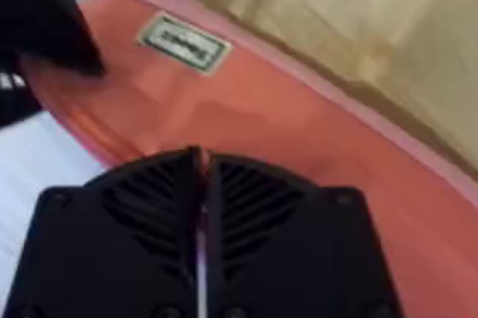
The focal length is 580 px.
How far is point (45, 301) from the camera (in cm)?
13.0
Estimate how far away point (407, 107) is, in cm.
26.0
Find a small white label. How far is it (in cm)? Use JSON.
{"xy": [177, 42], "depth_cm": 24.5}
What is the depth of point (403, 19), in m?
0.249
